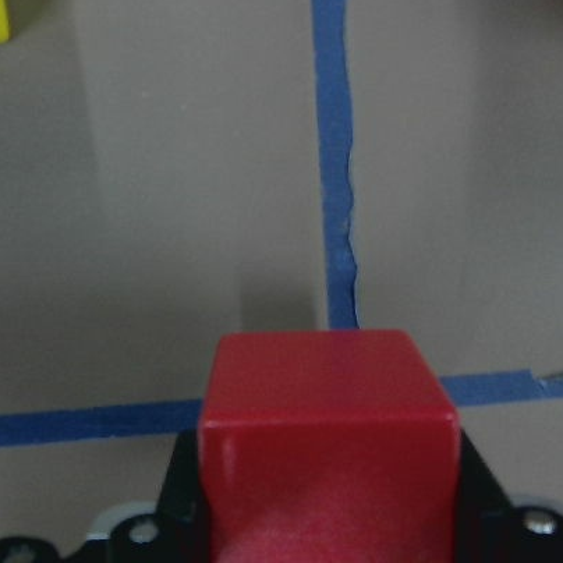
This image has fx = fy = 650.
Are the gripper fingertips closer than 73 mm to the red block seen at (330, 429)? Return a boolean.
true
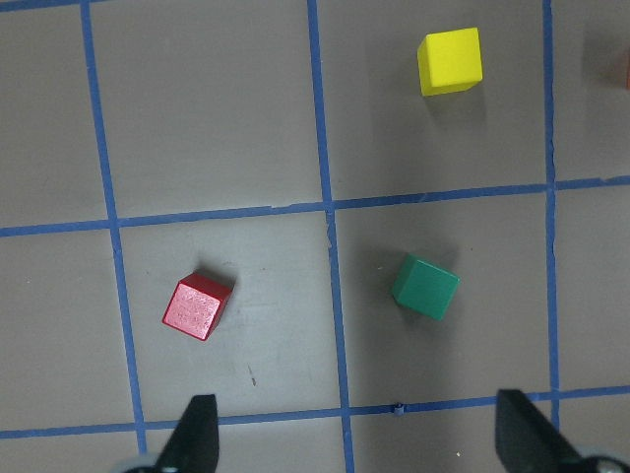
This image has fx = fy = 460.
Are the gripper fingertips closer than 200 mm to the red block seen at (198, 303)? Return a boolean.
false
